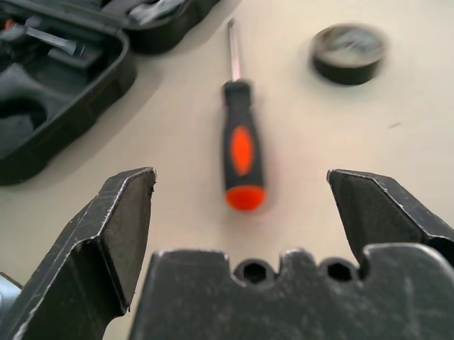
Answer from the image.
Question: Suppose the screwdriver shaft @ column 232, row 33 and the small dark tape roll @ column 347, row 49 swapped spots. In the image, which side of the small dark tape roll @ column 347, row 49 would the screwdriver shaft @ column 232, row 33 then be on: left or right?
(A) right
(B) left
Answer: A

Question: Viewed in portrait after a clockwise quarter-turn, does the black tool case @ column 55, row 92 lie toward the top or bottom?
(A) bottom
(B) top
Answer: B

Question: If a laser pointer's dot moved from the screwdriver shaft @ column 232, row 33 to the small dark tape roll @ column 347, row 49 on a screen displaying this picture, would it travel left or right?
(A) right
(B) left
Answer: A

